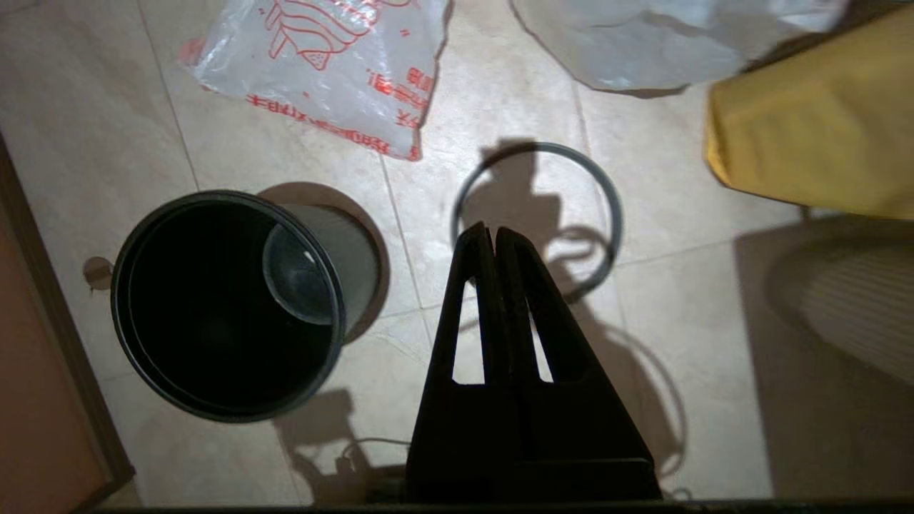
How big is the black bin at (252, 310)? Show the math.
Real span ≈ 25.7 cm
Endpoints: (112, 286), (351, 327)
Span in the image = √((351 - 112)² + (327 - 286)²) = 242 px
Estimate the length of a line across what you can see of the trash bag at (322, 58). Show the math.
Real span ≈ 31.2 cm
Endpoints: (208, 36), (433, 81)
Span in the image = √((433 - 208)² + (81 - 36)²) = 229 px
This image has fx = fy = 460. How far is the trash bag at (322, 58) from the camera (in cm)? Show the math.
Depth = focal length × real span / span in the image = 460 × 31.2 / 229 = 62.7 cm
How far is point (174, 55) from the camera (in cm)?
70.7
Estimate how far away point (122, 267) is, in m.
0.48
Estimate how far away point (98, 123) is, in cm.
73.5
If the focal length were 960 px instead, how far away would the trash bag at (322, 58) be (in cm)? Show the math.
Depth = focal length × real span / span in the image = 960 × 31.2 / 229 = 130.8 cm
